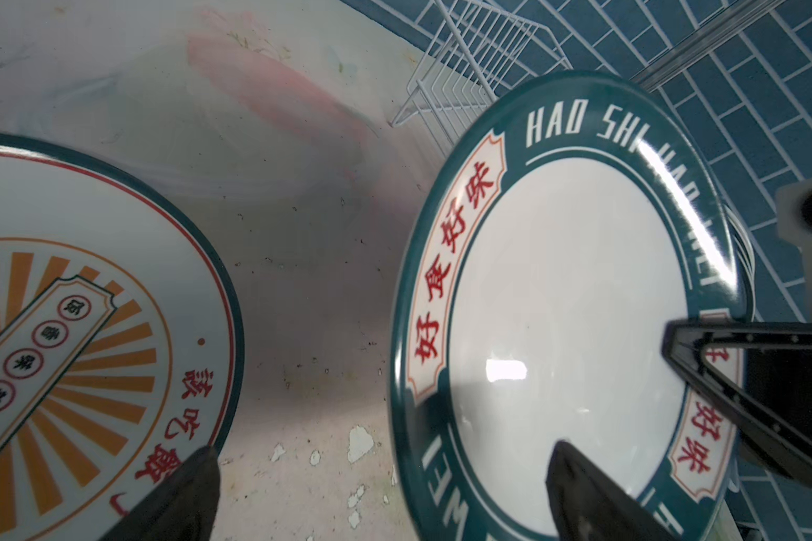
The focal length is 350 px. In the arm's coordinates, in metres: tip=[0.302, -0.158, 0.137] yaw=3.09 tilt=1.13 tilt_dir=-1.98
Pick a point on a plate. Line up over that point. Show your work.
Plate: at (571, 244)
Going straight down, the gripper lands at: (378, 460)
Error right in the image ≈ 0.062 m
Error up in the image ≈ 0.065 m
Image right, in the arm's axes = (cos(yaw), sin(yaw)) = (cos(3.09), sin(3.09)) = (-0.999, 0.052)
Image up, in the arm's axes = (-sin(yaw), cos(yaw)) = (-0.052, -0.999)
Move = error right * image right + error up * image up = 0.062 * (-0.999, 0.052) + 0.065 * (-0.052, -0.999) = (-0.065, -0.062) m
Goal = tip + move = (0.302, -0.158) + (-0.065, -0.062) = (0.237, -0.220) m
Distance to move = sqrt((-0.065)^2 + (-0.062)^2) = 0.090 m
Lined up already (within 0.02 m)? 0.090 >= 0.02, so no
